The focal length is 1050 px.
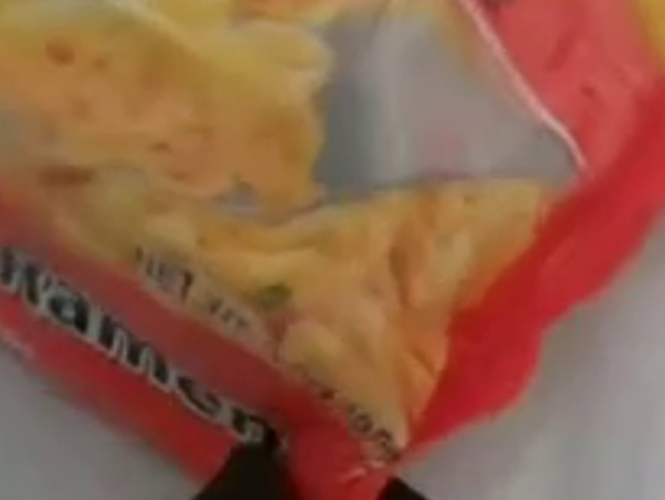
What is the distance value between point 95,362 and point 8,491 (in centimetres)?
1.8

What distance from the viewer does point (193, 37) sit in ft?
0.354

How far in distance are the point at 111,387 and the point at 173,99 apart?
1.23 inches

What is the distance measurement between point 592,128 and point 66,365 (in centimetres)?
6.3

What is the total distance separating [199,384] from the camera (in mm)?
102

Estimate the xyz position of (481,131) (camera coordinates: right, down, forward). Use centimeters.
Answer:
(1.5, -1.2, 11.2)

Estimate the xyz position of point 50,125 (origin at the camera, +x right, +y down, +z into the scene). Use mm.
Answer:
(-28, -12, 102)

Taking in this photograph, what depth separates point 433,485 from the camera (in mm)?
118

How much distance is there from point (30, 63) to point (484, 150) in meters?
0.047

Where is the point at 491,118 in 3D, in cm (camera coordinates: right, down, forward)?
(1.6, -1.3, 11.3)

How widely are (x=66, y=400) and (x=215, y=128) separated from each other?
3.8 centimetres

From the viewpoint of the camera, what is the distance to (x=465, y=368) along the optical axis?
10.7 centimetres

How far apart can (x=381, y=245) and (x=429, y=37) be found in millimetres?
25

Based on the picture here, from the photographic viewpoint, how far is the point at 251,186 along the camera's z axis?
0.330ft

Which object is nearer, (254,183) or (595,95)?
(254,183)

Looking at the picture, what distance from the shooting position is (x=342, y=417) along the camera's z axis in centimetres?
9.4

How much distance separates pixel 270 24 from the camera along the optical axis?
0.110m

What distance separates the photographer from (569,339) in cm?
13.3

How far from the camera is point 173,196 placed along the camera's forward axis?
9.9cm
